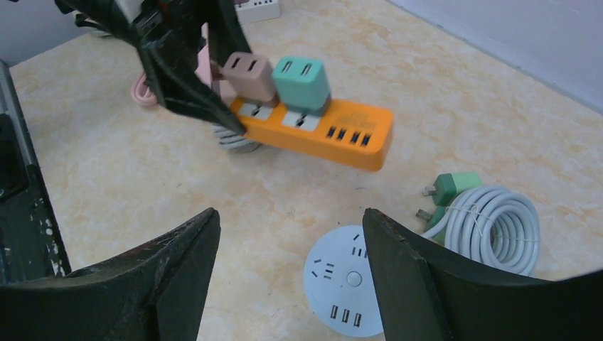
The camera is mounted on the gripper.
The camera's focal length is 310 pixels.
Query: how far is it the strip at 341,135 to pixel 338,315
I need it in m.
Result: Approx. 0.178 m.
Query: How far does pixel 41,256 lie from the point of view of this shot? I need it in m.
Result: Approx. 0.401 m.
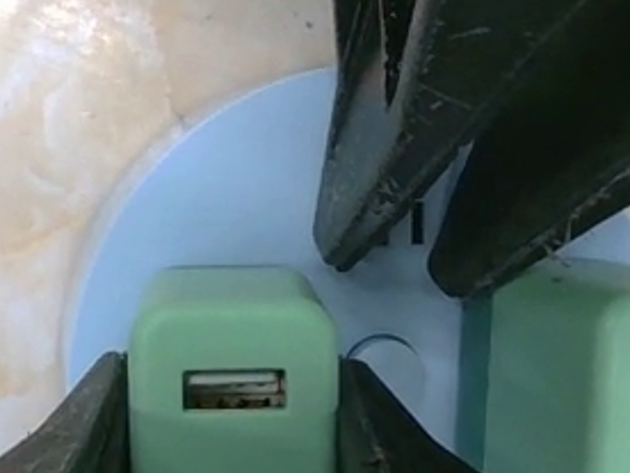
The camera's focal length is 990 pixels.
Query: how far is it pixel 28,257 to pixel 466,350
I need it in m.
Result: Approx. 0.082 m.
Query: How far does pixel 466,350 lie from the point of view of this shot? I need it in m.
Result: Approx. 0.173 m.
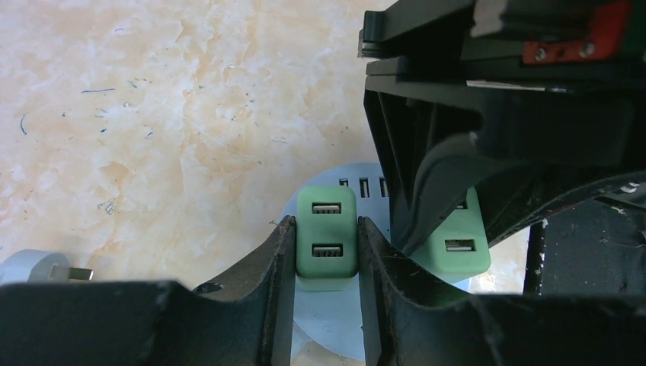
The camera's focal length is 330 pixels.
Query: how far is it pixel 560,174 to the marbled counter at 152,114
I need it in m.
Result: Approx. 0.254 m.
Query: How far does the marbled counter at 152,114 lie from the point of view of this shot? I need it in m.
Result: Approx. 0.245 m.
